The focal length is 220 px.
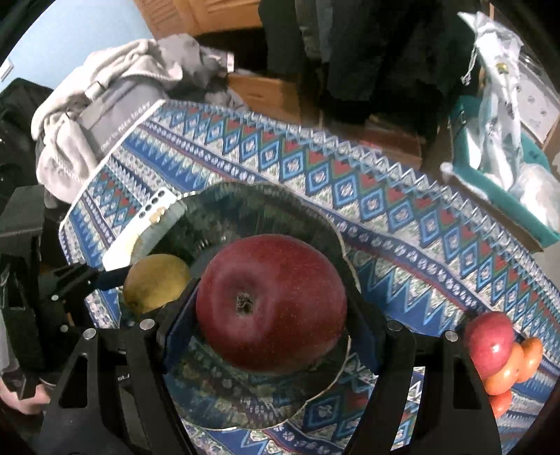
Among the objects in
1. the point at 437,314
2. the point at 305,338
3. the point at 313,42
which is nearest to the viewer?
the point at 305,338

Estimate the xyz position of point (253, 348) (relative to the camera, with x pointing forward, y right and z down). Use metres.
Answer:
(0.074, -0.007, 0.047)

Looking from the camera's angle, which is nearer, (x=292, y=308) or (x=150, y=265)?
(x=292, y=308)

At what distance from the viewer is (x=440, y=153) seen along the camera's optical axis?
0.346 metres

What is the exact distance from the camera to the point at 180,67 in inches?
17.62

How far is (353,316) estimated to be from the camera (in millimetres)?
86

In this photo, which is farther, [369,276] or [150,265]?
[369,276]

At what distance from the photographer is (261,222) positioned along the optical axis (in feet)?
0.808

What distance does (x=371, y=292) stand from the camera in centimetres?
17.8

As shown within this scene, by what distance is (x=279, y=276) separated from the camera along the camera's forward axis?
3.13 inches

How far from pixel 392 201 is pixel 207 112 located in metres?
0.322

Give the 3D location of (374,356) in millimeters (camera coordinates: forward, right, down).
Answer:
(61, 37, 46)

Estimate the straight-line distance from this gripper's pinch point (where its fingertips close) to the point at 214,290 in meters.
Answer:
0.051

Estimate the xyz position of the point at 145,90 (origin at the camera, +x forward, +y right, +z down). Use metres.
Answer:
(0.372, -0.296, -0.322)

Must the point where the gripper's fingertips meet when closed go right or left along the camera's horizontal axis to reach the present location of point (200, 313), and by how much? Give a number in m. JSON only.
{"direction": "left", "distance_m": 0.033}

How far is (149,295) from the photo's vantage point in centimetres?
14.5

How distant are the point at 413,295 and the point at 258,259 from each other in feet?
0.548

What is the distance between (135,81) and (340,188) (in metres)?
0.494

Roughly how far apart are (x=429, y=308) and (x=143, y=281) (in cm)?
25.6

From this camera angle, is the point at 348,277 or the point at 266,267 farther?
the point at 348,277

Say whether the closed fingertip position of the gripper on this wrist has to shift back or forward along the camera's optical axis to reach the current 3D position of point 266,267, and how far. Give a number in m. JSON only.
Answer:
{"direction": "back", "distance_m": 0.047}

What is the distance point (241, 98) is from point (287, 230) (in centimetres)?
75.3

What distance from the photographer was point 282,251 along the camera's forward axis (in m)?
0.087

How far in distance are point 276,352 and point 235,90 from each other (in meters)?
0.905

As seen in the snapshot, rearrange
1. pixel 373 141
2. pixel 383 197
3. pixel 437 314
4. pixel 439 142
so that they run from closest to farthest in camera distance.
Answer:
pixel 437 314
pixel 383 197
pixel 439 142
pixel 373 141

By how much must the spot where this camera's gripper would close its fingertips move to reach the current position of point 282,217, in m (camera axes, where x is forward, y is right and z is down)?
(0.107, 0.012, -0.046)

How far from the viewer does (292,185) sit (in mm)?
257
